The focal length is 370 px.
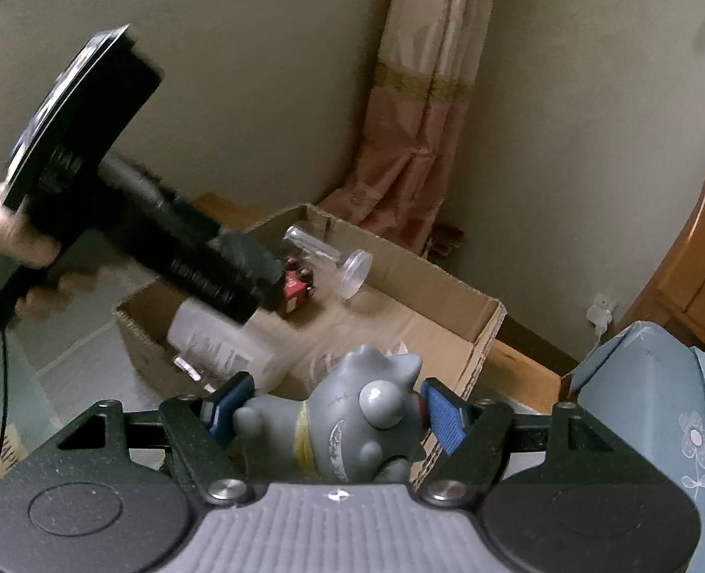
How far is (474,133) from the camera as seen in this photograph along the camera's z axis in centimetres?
101.0

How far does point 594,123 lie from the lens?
31.32 inches

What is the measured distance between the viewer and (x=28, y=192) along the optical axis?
0.105 m

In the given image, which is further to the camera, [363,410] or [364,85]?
[364,85]

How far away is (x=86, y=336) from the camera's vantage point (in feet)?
0.974

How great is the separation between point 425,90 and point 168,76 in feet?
1.748

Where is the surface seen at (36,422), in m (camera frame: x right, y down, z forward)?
(-0.273, 0.116, 0.218)

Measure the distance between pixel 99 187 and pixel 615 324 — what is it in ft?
4.309

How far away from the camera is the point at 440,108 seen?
0.749 meters

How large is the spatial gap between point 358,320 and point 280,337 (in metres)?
0.084

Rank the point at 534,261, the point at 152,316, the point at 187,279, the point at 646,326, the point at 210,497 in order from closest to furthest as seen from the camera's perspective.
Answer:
the point at 210,497, the point at 187,279, the point at 152,316, the point at 646,326, the point at 534,261

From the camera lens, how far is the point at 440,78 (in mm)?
694

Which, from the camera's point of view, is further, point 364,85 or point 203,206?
point 364,85

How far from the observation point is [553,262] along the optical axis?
3.470ft

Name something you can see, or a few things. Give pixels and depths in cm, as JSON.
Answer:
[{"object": "white bottle", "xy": [221, 347], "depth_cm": 24.6}]

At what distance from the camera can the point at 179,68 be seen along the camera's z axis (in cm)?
41.1

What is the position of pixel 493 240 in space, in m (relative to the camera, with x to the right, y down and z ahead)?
(0.460, -0.151, 1.145)

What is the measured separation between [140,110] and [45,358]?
336 millimetres
